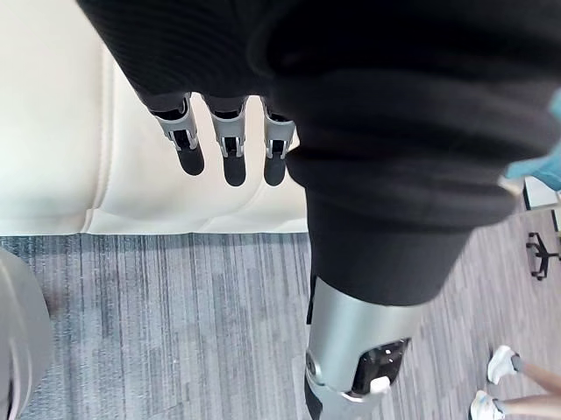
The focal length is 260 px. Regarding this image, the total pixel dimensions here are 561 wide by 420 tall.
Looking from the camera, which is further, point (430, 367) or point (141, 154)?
point (430, 367)

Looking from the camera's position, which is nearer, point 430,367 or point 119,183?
point 119,183

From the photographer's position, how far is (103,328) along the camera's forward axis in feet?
1.70

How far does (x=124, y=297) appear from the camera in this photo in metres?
0.55

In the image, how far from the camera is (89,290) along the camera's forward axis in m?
0.51

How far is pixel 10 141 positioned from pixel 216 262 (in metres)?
0.52

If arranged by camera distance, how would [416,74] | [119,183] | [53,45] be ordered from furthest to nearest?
1. [119,183]
2. [53,45]
3. [416,74]

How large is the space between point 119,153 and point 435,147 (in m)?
0.28

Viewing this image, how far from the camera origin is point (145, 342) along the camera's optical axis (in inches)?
22.02

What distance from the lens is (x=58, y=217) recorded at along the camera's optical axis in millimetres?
317

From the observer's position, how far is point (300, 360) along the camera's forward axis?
812 millimetres

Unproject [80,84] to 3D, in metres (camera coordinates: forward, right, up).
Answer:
(0.217, -0.170, 0.110)

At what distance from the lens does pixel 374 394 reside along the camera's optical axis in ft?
0.25

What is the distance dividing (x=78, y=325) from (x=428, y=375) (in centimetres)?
134.9

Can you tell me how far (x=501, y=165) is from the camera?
0.05 meters

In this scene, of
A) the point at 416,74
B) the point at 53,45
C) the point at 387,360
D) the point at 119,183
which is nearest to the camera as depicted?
the point at 416,74

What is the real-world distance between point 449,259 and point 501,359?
2162 mm

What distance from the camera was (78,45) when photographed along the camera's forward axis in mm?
215

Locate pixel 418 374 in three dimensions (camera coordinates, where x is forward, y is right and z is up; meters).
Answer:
(1.151, 0.566, -0.680)

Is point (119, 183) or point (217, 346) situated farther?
point (217, 346)

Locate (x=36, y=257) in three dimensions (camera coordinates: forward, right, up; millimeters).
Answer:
(471, -447, -70)

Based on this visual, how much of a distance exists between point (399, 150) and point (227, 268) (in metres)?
0.70

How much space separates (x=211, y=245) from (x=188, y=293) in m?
0.13
